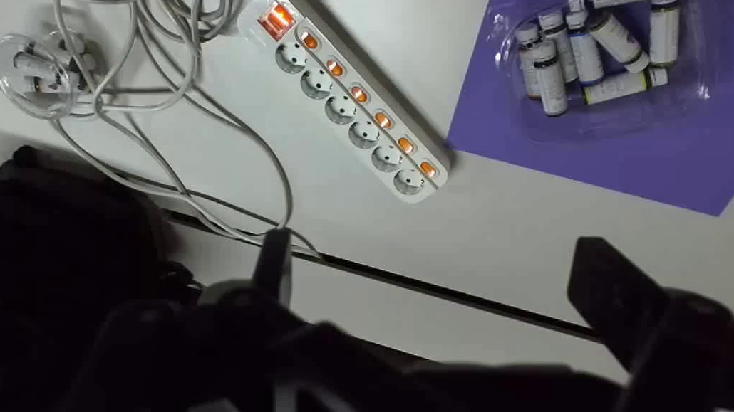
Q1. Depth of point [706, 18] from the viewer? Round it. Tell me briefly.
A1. That's 52cm.

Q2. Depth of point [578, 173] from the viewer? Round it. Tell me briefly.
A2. That's 65cm.

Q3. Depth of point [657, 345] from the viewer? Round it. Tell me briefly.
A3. That's 10cm.

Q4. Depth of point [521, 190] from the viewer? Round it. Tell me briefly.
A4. That's 68cm.

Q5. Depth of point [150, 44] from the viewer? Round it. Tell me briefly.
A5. That's 66cm.

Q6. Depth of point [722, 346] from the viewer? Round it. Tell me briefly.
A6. That's 10cm.

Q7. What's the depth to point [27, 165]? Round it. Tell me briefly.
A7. It's 83cm away.

